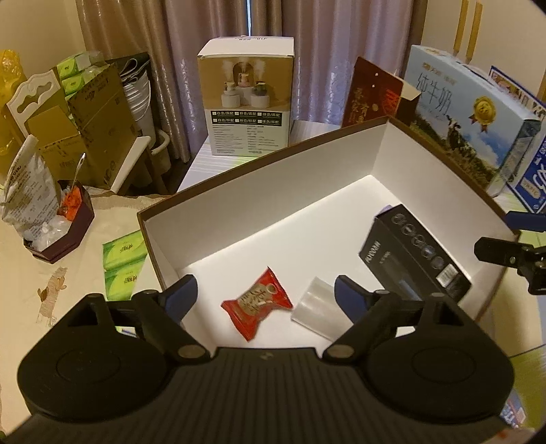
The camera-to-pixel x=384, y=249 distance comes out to 0.250 meters.
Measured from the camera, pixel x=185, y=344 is 0.063 meters away.
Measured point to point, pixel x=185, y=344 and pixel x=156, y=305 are 0.028 meters apart.
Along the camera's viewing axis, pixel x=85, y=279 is 0.557 meters out.
